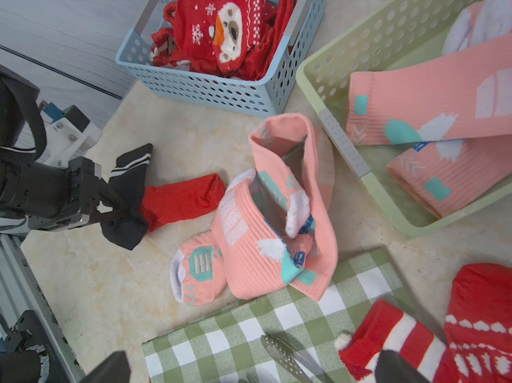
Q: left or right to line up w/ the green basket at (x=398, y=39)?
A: right
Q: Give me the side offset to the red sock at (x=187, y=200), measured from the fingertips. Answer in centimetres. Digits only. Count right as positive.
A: -10.2
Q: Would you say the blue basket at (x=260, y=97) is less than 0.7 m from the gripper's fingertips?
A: Yes.
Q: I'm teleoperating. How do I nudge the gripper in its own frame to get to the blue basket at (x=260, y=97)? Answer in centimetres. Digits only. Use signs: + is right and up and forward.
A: 0.5, 6.6, 28.8
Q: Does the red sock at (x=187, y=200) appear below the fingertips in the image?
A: No.
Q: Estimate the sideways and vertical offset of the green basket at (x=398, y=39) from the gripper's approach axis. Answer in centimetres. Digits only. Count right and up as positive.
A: 16.3, 12.4
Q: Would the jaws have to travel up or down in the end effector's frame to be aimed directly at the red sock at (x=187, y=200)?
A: down
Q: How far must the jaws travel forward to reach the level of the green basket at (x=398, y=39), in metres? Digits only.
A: 0.283
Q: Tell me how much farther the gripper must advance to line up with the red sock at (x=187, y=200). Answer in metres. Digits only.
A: 0.281
